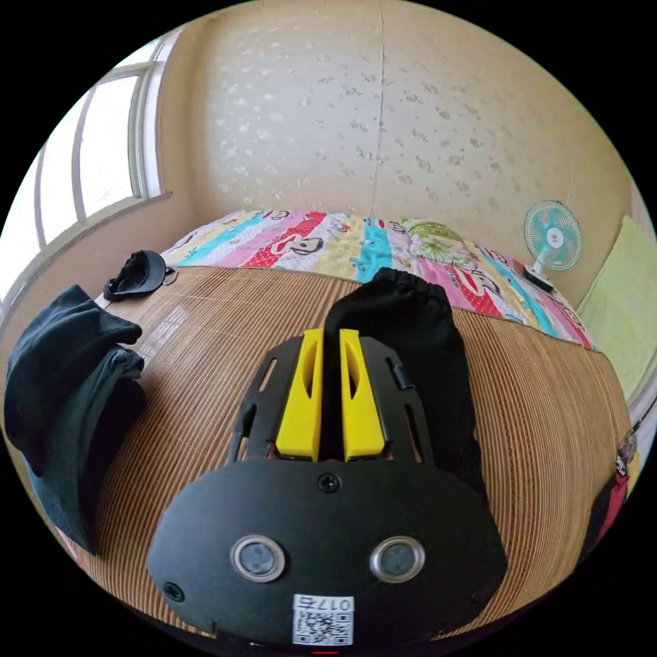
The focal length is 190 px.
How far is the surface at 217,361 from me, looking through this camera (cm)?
26.6

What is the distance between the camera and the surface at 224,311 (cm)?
35.0

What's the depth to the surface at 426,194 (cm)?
77.2

